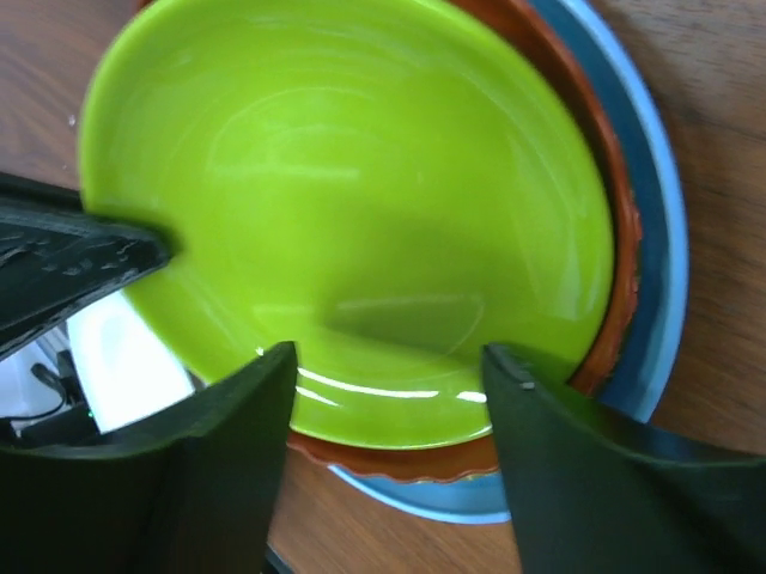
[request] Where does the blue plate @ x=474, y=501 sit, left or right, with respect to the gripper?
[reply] Right for the blue plate @ x=474, y=501.
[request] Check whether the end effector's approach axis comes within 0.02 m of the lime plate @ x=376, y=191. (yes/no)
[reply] no
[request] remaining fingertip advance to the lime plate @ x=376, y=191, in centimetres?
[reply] Roughly 2.7 cm.
